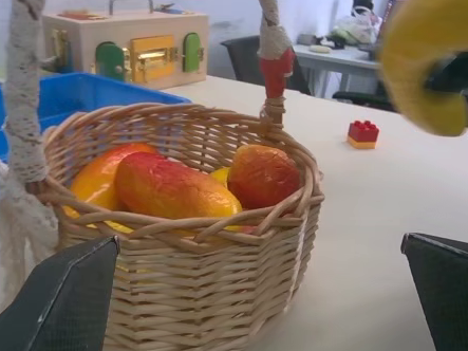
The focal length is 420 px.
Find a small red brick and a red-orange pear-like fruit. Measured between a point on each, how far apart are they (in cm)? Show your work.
Small red brick: pixel (362, 133), depth ≈ 59.8 cm
Red-orange pear-like fruit: pixel (262, 176), depth ≈ 28.4 cm
Offset in the image plane ≈ 20.4 cm
Depth offset = 59.8 - 28.4 = 31.4 cm
Total distance = √(offset in the image plane² + depth offset²) = √(20.4² + 31.4²) = 37.4 cm
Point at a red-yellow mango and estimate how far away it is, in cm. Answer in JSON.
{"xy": [175, 186], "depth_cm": 25.7}
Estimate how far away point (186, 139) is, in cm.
36.9
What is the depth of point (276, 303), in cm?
25.4
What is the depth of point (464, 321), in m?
0.077
